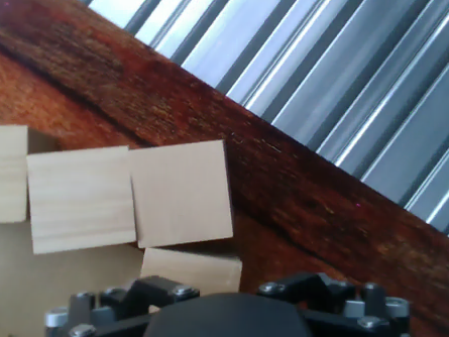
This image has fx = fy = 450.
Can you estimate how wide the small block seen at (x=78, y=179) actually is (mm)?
Approximately 59 millimeters.
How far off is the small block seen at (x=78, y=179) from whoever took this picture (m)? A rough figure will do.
0.27 meters or so.
